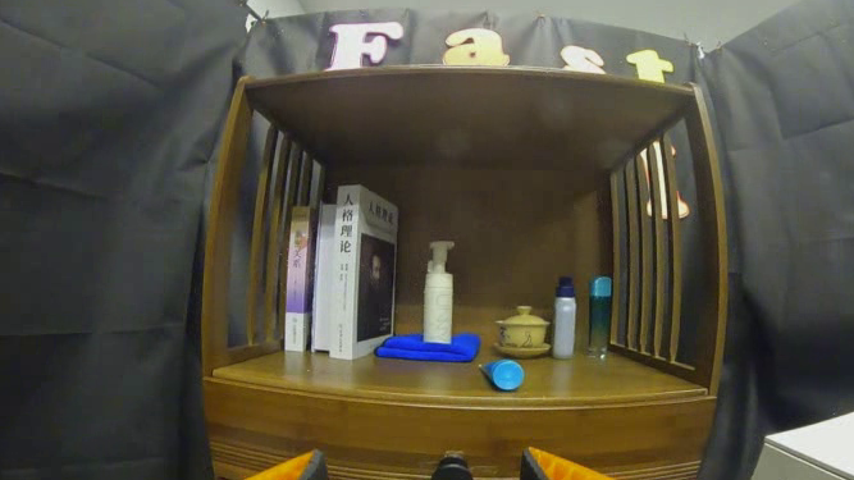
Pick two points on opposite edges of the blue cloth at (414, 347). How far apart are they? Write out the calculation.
Actual size: about 14.1 cm
Endpoints: (378, 347), (478, 347)
Size in the image = 478 - 378 = 100 px
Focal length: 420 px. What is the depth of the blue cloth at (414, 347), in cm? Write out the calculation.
Distance = focal length * actual size / size in the image = 420 * 14.1 / 100 = 59.2 cm
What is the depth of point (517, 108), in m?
0.479
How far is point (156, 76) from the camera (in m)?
0.870
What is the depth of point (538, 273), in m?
0.723
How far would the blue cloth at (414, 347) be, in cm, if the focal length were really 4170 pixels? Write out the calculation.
Distance = focal length * actual size / size in the image = 4170 * 14.1 / 100 = 588.0 cm
